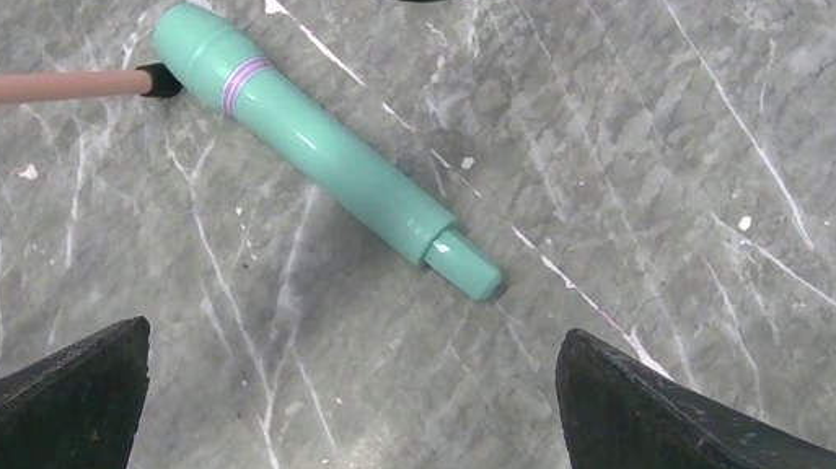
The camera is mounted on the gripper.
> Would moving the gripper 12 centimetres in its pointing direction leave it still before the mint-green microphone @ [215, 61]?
yes
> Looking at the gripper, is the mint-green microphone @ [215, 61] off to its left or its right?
left
